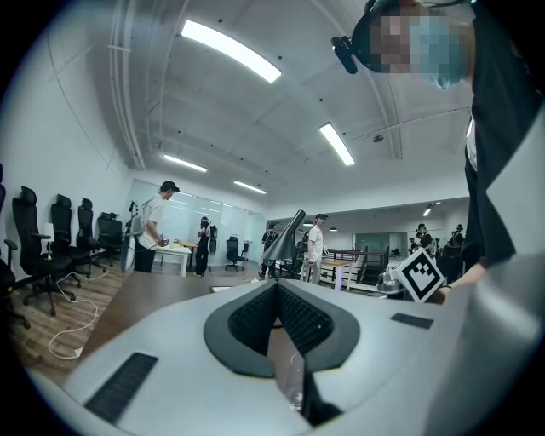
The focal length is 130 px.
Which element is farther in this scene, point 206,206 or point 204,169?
point 206,206

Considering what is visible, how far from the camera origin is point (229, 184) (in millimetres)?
4893

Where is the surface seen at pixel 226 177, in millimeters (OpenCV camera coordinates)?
(-1859, -1595, 4858)

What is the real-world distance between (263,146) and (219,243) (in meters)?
3.555

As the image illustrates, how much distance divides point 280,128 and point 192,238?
416.6 centimetres

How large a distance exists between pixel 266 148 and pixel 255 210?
2691mm

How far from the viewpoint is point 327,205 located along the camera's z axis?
387.6 centimetres

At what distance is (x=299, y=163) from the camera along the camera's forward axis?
4.026m

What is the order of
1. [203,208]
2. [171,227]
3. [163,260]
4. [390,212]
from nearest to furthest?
[163,260]
[171,227]
[203,208]
[390,212]

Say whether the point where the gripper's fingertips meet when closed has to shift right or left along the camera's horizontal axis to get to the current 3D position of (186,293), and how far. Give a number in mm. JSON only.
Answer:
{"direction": "left", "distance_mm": 484}

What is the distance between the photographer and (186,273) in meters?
2.645

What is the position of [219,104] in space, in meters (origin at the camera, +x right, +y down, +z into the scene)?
(-1.163, -2.436, 2.114)

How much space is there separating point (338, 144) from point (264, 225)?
14.038 feet

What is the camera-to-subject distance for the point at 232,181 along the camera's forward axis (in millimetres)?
4996

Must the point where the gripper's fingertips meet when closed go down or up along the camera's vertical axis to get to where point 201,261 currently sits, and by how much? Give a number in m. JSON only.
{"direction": "down", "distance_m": 1.059}

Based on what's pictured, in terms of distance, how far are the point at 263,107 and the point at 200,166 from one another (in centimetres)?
219.7

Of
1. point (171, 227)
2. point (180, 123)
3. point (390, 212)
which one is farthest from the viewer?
point (390, 212)

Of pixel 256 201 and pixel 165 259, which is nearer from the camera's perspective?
pixel 165 259

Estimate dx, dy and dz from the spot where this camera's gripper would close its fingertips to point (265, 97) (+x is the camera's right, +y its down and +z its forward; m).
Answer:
(-0.168, -2.409, 1.868)

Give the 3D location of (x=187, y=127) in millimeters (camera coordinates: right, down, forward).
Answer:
(-2302, -2427, 2660)

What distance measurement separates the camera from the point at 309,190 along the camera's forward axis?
4.461 m

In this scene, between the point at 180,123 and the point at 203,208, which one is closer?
the point at 180,123

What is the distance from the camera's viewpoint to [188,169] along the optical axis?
12.961 feet

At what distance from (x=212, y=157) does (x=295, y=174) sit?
301.0 centimetres

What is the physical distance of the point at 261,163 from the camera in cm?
426.9

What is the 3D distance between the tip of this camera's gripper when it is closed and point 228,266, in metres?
4.392

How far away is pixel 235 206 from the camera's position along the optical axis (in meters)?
4.954
